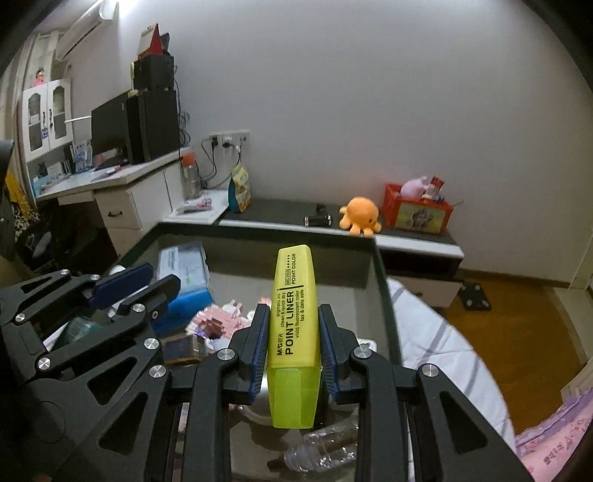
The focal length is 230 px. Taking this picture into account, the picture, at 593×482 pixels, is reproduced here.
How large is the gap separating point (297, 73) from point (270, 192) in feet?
2.178

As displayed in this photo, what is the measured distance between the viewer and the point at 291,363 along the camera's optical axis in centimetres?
9.1

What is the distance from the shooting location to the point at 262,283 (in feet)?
0.842

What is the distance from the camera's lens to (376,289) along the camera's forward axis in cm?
20.3

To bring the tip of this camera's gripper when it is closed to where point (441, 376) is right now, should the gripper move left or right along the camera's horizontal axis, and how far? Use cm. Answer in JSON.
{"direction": "right", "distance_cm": 5.1}

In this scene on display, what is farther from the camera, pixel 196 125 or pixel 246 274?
pixel 196 125

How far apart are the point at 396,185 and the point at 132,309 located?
1.218 m

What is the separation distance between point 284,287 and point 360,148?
43.24 inches

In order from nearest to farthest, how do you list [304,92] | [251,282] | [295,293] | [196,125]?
[295,293] < [251,282] < [304,92] < [196,125]

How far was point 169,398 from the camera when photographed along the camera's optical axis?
59mm

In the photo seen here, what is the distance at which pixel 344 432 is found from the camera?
0.099 m

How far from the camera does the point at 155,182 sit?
0.896 metres

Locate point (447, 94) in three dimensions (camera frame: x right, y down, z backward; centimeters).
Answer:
(78.6, -80.3, -72.8)

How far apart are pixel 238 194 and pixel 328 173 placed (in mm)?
466

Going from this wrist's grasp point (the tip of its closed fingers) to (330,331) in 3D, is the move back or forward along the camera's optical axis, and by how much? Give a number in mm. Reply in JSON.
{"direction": "back", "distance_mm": 37}

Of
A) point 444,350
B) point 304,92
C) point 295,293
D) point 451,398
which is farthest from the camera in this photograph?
point 304,92

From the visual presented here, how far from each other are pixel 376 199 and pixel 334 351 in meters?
1.198

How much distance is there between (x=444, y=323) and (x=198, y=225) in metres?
0.309

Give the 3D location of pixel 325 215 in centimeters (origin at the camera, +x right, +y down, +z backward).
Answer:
(15.2, -17.7, -102.0)

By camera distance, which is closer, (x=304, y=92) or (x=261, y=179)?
(x=304, y=92)

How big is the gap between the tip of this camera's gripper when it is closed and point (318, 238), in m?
0.134

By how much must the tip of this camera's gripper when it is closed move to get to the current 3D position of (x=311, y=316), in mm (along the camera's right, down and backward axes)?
(8, -7, 23)

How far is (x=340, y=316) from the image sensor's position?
0.219m

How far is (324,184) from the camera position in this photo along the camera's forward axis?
1.155m

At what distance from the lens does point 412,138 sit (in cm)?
92.2

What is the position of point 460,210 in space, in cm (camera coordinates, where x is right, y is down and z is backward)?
(100.1, -26.1, -106.4)

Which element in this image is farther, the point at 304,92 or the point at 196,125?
the point at 196,125
